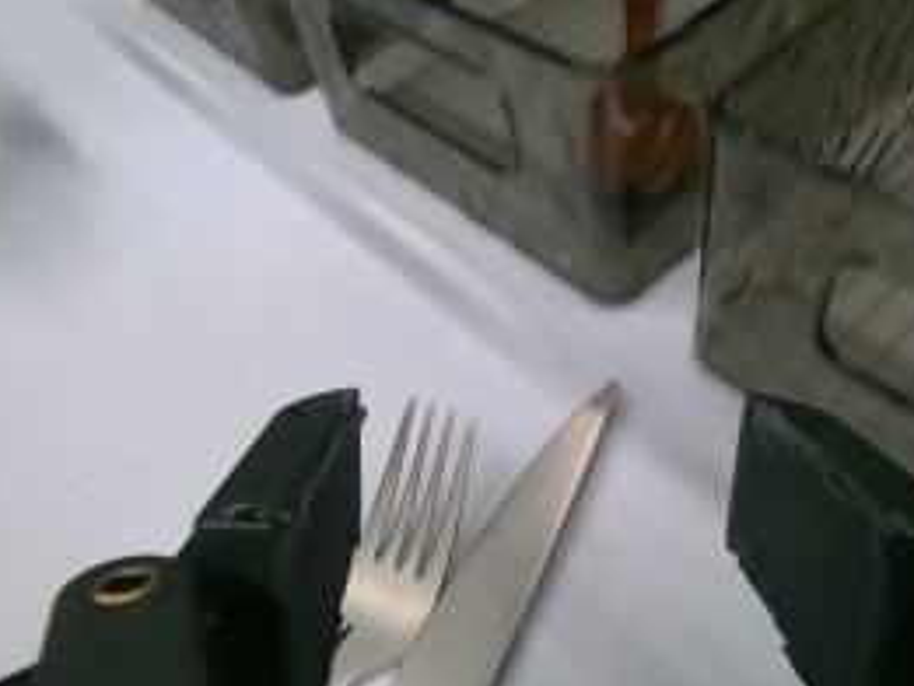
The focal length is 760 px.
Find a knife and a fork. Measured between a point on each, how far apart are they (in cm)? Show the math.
Knife: at (442, 677), depth ~ 16.6 cm
Fork: at (397, 572), depth ~ 18.2 cm
Difference across the image ~ 2.2 cm
Depth difference = 18.2 - 16.6 = 1.6 cm
Straight-line distance = sqrt(difference across the image**2 + depth difference**2) = sqrt(2.2**2 + 1.6**2) = 2.7 cm
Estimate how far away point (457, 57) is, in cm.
19.5
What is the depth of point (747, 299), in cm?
17.0
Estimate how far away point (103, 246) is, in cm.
28.0
